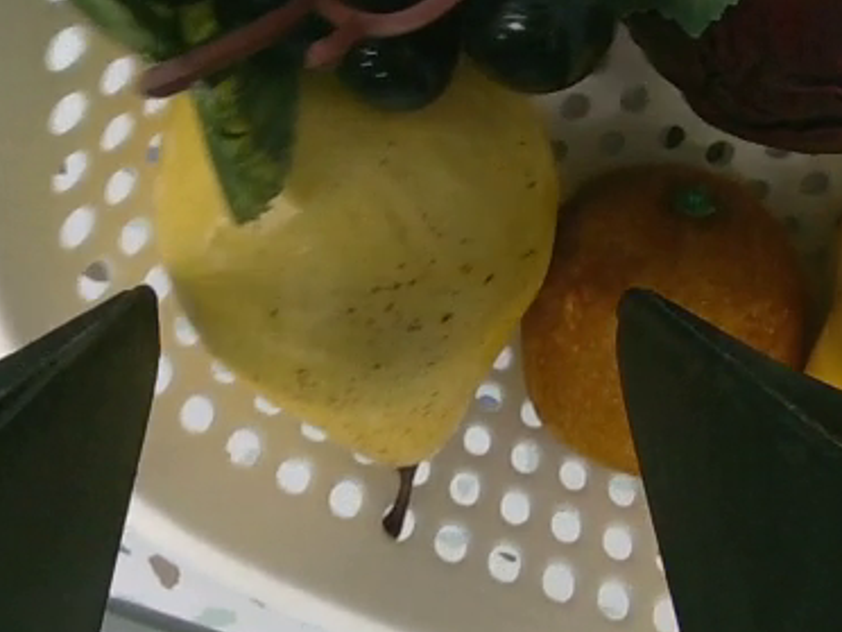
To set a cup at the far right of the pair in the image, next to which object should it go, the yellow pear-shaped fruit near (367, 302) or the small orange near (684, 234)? the small orange
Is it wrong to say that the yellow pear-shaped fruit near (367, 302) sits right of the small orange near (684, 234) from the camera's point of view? yes
